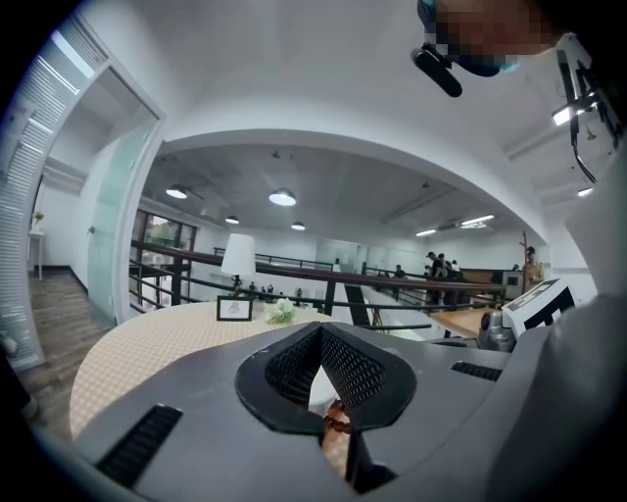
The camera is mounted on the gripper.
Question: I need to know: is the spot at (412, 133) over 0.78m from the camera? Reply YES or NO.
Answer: YES

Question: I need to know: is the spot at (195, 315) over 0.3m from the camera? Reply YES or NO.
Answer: YES

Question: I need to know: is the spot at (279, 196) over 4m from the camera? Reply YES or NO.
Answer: NO

